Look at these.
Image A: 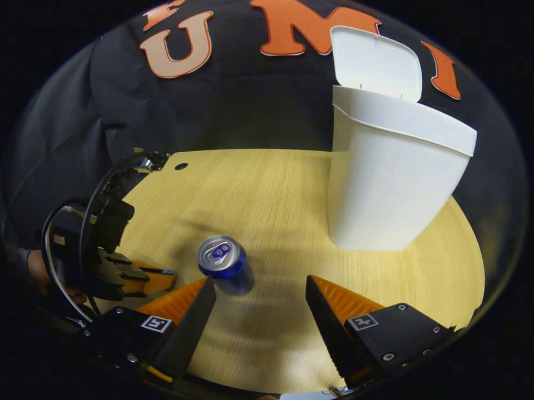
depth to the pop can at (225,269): 17cm
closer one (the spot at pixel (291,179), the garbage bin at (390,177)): the garbage bin at (390,177)
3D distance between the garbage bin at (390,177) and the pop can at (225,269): 21cm
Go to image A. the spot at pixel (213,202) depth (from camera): 40cm
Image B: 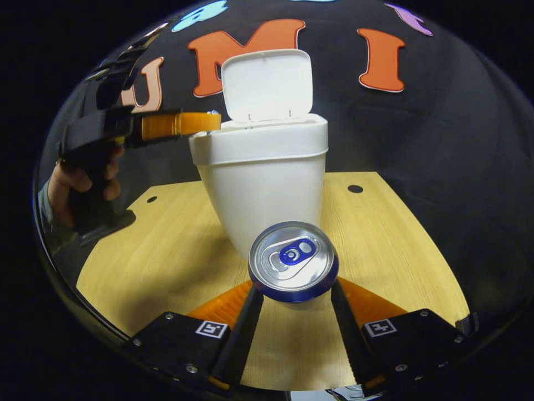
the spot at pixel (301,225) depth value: 11cm
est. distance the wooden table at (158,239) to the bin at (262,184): 36cm
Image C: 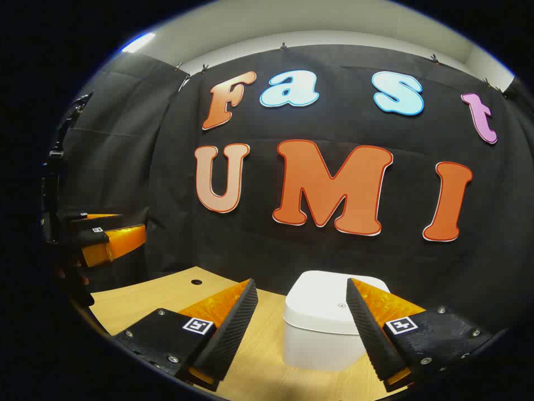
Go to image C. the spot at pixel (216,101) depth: 72cm
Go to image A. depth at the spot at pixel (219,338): 17cm
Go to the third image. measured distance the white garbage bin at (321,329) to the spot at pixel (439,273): 56cm
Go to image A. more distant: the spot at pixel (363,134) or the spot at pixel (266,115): the spot at pixel (266,115)
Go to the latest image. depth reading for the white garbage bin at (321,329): 20cm
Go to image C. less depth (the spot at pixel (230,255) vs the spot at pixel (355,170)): the spot at pixel (355,170)
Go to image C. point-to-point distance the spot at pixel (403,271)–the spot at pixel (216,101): 113cm
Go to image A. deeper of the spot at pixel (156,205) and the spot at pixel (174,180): the spot at pixel (174,180)
